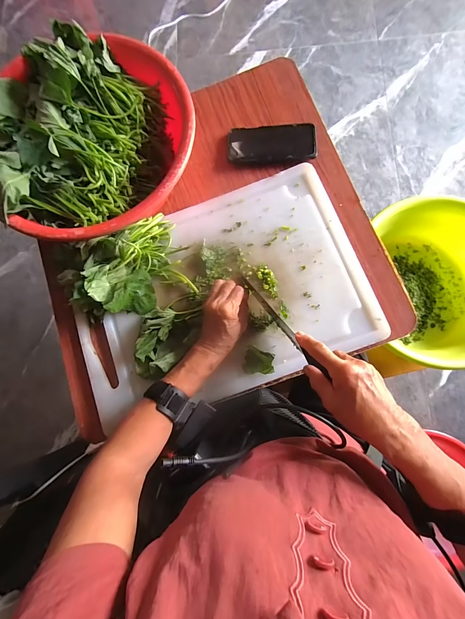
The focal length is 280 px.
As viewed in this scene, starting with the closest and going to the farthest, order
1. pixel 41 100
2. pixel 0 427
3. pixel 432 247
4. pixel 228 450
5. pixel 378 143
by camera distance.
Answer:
pixel 228 450
pixel 41 100
pixel 432 247
pixel 0 427
pixel 378 143

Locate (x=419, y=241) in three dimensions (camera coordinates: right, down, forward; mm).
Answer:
(484, -175, 725)

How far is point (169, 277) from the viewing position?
48.5 centimetres

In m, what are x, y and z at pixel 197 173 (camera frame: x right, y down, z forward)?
(-0.067, -0.261, 0.539)

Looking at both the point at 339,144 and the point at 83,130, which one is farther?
the point at 339,144

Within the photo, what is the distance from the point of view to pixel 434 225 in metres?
0.66

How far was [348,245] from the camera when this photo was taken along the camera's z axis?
47.4cm

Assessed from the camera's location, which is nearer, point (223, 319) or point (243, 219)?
point (223, 319)

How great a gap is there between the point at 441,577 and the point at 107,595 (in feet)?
0.84

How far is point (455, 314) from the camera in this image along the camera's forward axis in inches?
27.50

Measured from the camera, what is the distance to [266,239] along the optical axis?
488 millimetres

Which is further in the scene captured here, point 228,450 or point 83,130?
point 83,130

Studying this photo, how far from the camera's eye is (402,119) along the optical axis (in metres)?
1.07

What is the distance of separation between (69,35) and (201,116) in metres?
0.23

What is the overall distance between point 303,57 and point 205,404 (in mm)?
1384

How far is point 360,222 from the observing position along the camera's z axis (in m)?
0.49

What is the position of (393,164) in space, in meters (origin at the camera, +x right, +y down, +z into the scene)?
(0.598, -0.539, 1.043)

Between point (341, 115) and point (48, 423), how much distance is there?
1.52 m

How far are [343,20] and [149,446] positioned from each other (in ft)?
5.42

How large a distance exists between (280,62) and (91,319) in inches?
24.22

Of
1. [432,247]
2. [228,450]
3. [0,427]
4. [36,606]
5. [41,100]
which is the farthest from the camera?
[0,427]

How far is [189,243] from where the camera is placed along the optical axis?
0.49 m

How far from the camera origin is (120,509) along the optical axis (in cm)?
28.3
